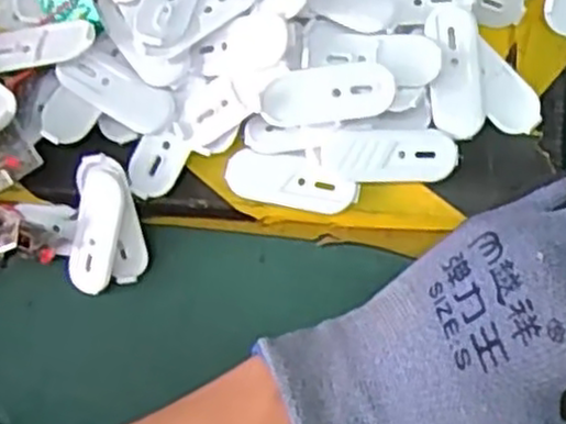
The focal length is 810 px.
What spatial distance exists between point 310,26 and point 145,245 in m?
0.106

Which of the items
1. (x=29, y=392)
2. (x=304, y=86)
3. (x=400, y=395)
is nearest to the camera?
(x=400, y=395)

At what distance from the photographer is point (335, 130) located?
294 mm

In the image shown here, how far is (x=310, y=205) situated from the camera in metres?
0.303

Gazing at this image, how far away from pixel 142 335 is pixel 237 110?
9.8cm

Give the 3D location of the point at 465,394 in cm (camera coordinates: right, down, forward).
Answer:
(5.5, 5.5, 24.1)

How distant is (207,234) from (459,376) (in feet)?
0.399

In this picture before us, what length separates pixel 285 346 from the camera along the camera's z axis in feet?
0.903

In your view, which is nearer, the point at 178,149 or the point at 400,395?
the point at 400,395

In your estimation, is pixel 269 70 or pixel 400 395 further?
pixel 269 70

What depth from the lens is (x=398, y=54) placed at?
28.6 centimetres

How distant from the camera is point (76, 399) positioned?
32.6 centimetres

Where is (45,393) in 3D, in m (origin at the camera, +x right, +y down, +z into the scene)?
(-0.090, 0.069, 0.328)

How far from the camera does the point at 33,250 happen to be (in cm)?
31.3

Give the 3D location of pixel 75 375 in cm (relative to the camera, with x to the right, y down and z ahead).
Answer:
(-7.9, 6.3, 32.8)

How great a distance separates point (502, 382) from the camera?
0.236 meters

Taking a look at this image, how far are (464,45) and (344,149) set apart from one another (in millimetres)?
58

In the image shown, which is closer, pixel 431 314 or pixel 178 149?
pixel 431 314

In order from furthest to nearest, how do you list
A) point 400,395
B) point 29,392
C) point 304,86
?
point 29,392 → point 304,86 → point 400,395

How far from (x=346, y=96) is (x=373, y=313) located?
77 millimetres

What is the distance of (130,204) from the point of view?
311 millimetres

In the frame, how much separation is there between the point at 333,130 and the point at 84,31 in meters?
0.099

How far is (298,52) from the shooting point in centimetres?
28.9
